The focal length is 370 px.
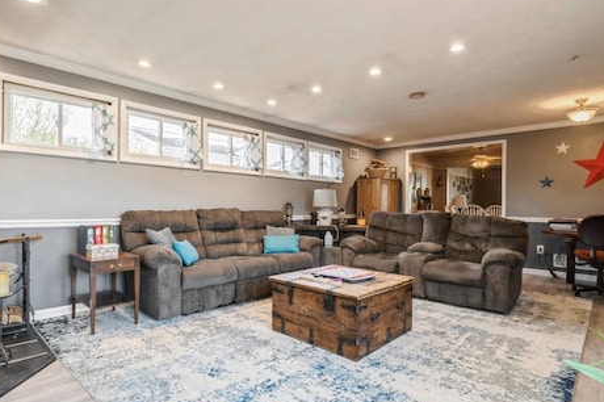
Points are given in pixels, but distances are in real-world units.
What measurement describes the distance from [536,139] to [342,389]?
18.3 ft

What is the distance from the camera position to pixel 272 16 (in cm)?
275

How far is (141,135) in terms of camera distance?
4.32 metres

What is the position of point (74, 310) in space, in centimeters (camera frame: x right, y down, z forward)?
(-218, 105, 352)

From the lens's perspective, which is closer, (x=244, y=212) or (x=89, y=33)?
(x=89, y=33)

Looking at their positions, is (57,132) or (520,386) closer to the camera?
(520,386)

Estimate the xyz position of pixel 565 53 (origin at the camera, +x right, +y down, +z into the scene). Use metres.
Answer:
(2.30, -1.29, 3.24)

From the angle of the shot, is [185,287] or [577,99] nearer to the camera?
[185,287]

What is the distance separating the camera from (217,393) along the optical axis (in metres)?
2.15

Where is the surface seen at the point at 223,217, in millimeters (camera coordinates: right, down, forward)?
(-995, 212, 4708)

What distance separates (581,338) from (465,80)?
2653 mm

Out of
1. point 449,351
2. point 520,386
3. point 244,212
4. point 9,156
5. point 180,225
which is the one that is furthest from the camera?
point 244,212

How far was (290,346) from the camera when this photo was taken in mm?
2826

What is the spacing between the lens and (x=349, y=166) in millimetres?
7342

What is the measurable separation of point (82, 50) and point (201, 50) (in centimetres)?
110

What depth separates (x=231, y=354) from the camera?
105 inches

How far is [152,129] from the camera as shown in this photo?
443 cm

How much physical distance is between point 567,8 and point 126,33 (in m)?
3.30

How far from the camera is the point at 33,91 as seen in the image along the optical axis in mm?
3530

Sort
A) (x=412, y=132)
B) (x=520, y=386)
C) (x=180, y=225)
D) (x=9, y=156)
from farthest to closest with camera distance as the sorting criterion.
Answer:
(x=412, y=132) → (x=180, y=225) → (x=9, y=156) → (x=520, y=386)

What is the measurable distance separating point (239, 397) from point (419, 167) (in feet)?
26.4

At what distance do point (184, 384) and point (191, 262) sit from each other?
1750 mm

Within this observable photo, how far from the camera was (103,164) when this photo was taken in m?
3.96
